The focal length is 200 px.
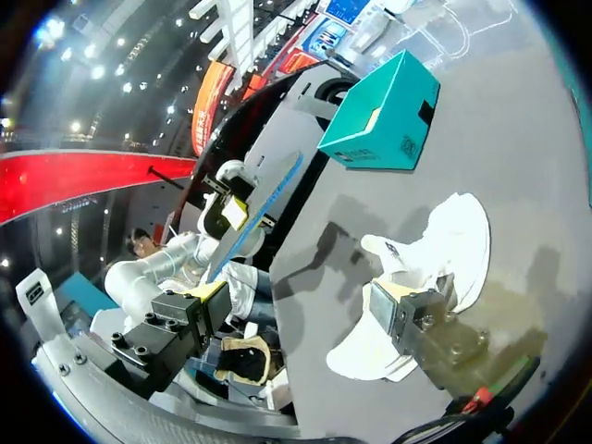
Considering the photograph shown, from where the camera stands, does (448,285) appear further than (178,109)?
No

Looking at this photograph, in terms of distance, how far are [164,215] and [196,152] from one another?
234.9 centimetres

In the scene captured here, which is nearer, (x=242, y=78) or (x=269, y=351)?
(x=269, y=351)

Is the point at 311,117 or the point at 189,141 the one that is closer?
the point at 311,117

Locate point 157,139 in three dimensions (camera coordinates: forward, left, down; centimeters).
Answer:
(446.7, 429.9, -222.2)

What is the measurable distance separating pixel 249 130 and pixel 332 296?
8.140ft

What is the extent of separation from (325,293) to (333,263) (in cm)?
8.7

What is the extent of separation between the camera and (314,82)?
93.63 inches

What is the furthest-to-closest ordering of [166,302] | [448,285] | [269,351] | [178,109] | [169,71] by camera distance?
[178,109] → [169,71] → [269,351] → [448,285] → [166,302]

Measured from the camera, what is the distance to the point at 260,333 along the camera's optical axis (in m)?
1.60

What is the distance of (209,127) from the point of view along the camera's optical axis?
15.665ft

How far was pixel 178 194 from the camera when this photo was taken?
5.26 metres

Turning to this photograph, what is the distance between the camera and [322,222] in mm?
707

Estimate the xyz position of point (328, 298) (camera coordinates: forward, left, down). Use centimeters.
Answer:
(45.6, -7.1, 21.4)

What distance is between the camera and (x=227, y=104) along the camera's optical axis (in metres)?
4.72

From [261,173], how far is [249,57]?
4.75 metres

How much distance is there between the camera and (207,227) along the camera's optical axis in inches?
11.54

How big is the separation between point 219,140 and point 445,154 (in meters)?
2.53

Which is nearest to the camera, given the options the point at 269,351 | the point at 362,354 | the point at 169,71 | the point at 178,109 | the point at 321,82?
the point at 362,354

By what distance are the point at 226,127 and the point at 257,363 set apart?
2.73 m

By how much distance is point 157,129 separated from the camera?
4.33 meters

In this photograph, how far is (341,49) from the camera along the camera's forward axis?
4.71 m

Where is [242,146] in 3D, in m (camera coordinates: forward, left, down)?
(2.466, 0.775, -0.893)
